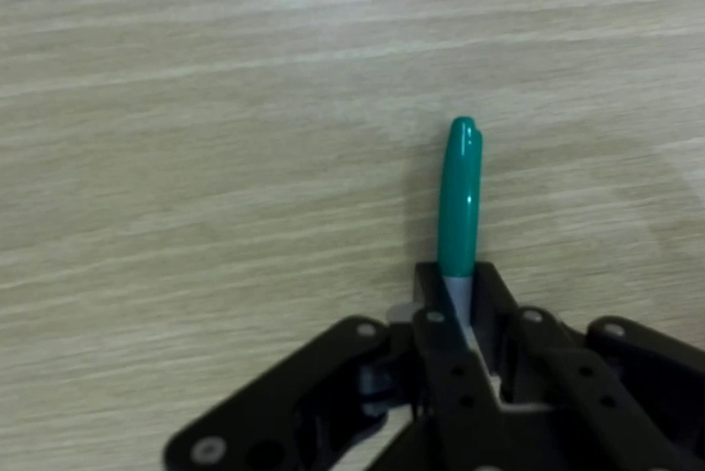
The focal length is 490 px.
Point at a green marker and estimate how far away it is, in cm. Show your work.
Pixel: (459, 200)
Endpoints: (439, 219), (477, 221)
Size in pixels = √((477 - 439)² + (221 - 219)²) = 38 px
Physical size ≈ 1.2 cm
Distance = focal length · physical size / size in pixels = 490 · 1.2 / 38 = 15.5 cm
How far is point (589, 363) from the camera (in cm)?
10.0
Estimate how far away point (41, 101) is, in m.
0.159
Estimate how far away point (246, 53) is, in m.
0.158
